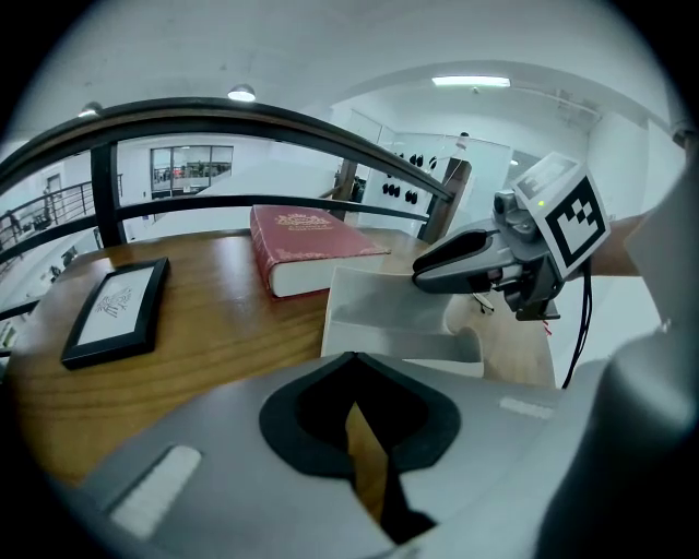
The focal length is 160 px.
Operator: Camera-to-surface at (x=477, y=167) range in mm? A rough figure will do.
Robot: 2054 millimeters.
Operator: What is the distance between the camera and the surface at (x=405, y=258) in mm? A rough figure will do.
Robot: 391 millimeters.
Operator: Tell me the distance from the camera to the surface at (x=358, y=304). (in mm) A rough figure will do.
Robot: 162 millimeters.
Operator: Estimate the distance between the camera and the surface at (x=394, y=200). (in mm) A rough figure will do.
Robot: 3489 millimeters.
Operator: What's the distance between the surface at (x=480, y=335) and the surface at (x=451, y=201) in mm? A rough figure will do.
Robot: 1164 millimeters.
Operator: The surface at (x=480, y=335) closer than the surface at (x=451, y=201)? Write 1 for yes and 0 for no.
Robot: 1
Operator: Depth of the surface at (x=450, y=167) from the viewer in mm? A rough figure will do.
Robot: 943 millimeters.
